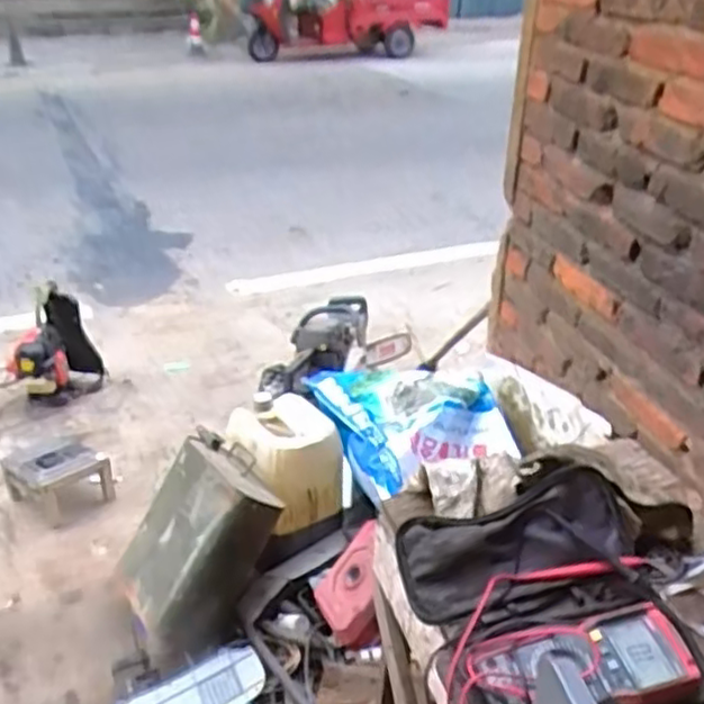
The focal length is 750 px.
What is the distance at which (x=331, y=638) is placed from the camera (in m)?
1.579

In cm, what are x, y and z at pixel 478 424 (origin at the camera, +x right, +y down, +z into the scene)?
(29.7, 17.1, 176.4)

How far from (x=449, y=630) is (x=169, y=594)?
1084 millimetres

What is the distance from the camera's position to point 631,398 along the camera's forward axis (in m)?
1.404

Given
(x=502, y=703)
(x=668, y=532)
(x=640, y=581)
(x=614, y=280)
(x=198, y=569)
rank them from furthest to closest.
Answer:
(x=198, y=569) > (x=614, y=280) > (x=668, y=532) > (x=640, y=581) > (x=502, y=703)

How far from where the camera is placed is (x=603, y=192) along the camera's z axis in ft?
4.538

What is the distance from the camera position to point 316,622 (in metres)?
1.612

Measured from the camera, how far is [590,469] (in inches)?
30.72

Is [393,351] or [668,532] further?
[393,351]

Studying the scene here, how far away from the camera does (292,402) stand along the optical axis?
6.436 feet

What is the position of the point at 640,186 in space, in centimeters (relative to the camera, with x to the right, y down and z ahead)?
(49.2, -28.3, 128.0)

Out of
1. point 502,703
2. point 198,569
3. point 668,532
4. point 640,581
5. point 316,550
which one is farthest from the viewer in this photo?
point 316,550

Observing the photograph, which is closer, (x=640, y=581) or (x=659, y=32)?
(x=640, y=581)

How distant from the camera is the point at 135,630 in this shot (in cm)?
170.1

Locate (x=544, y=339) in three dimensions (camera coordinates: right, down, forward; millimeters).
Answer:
(434, -29, 1687)

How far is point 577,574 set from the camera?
2.477 feet

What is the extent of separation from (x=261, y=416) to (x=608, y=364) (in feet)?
2.811

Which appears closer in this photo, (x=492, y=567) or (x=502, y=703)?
(x=502, y=703)

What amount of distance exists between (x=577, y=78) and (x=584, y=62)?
57 mm

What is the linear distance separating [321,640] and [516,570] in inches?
36.93

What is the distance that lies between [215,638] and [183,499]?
1.034ft

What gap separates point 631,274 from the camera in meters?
1.332

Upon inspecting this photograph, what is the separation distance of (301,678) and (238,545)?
30.3cm
